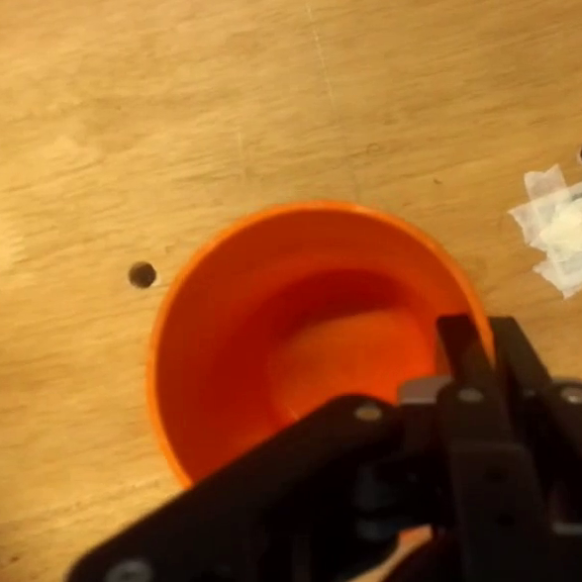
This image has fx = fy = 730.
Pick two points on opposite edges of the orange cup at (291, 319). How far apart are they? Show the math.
Actual size ~ 7.1 cm
Edges: (148, 380), (448, 254)
Size in the image = sqrt((448 - 148)**2 + (380 - 254)**2) = 325 px
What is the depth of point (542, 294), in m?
0.245
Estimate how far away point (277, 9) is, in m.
0.251
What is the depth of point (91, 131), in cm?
25.5
